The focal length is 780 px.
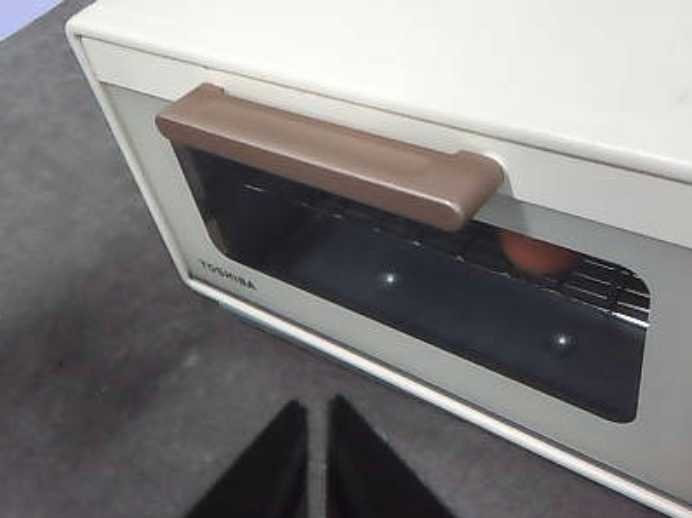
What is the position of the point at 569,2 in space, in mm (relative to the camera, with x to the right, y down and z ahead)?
(79, -91, 278)

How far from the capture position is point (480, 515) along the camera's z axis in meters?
0.36

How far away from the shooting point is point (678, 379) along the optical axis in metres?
0.27

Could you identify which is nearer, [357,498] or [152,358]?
[357,498]

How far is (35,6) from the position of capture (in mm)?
1095

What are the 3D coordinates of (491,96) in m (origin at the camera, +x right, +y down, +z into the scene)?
(0.046, -0.051, 0.248)

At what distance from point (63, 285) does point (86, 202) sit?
8.7 centimetres

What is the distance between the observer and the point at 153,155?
385mm

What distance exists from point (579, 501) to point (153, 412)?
22.5 cm

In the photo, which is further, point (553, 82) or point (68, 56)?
point (68, 56)

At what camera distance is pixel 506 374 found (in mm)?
338

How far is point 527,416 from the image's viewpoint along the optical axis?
1.131 ft

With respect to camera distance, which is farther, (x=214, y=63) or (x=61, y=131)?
(x=61, y=131)

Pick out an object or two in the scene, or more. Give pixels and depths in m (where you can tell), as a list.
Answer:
- egg [534,252]
- handle [329,155]: 0.264 m

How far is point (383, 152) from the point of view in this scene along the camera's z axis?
26.1 cm

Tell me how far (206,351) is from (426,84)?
25.4 cm

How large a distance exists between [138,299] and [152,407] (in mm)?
88

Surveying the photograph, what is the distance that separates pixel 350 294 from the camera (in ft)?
1.47
